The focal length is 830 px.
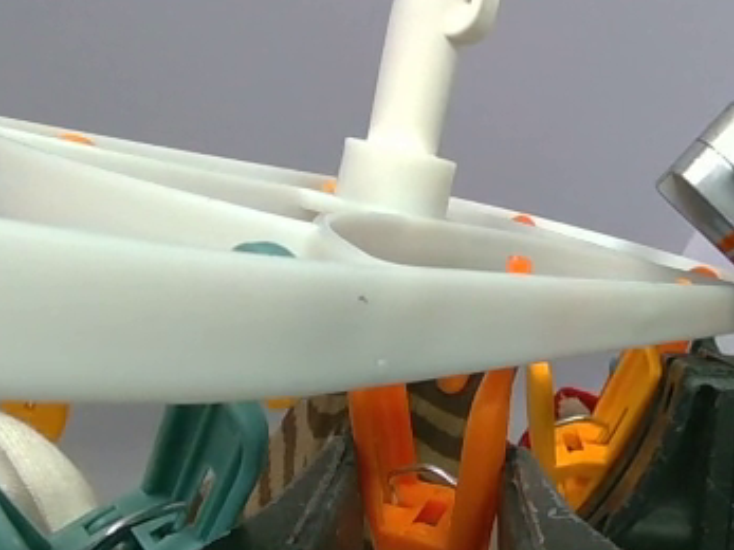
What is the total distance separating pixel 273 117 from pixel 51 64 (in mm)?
124

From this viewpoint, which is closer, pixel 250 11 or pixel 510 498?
pixel 510 498

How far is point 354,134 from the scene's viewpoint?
21.76 inches

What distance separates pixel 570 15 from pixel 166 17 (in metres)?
0.28

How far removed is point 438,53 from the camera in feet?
0.57

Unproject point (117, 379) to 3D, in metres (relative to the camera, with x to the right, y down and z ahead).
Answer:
(-0.022, 0.009, 0.076)

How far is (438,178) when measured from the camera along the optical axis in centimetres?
18.1

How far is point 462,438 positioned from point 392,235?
4.4 cm

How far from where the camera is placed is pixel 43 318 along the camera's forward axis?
0.07m

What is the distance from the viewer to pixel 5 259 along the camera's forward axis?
71 millimetres

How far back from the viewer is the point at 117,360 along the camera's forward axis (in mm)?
76

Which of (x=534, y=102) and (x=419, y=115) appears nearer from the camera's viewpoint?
(x=419, y=115)

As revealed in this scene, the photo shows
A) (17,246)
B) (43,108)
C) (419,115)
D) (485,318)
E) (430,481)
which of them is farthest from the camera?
(43,108)

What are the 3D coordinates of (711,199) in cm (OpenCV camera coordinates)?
(7.6, -1.7, 17.8)

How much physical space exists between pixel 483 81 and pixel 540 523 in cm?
52.3

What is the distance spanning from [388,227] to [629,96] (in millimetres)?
561

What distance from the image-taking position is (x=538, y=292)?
0.381ft

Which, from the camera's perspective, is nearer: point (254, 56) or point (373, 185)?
point (373, 185)

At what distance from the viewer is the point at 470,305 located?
10.4cm

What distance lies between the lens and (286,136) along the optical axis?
20.85 inches

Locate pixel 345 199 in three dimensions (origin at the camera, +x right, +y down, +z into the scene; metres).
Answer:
(-0.004, -0.016, 0.181)

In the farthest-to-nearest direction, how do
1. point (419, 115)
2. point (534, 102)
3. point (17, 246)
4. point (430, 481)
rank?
1. point (534, 102)
2. point (419, 115)
3. point (430, 481)
4. point (17, 246)

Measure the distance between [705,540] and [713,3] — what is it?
1.976 feet
